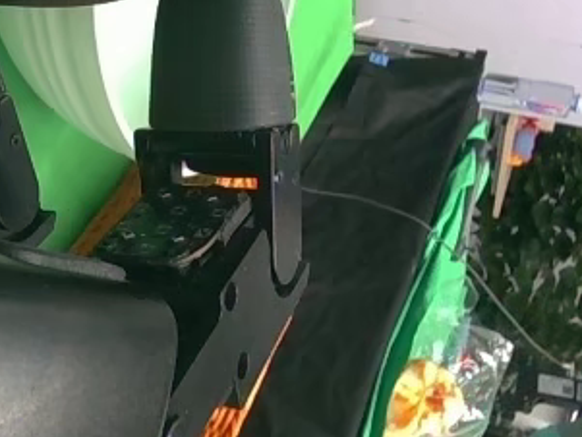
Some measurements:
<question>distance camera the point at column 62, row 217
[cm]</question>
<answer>41.5 cm</answer>
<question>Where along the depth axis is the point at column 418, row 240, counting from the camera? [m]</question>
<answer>1.088 m</answer>
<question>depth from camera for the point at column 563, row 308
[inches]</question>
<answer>155.6 in</answer>
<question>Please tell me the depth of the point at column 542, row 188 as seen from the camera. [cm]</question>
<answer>405.3 cm</answer>
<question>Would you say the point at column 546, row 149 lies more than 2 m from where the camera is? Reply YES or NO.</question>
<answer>YES</answer>
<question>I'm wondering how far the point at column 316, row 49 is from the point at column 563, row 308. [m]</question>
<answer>3.513 m</answer>
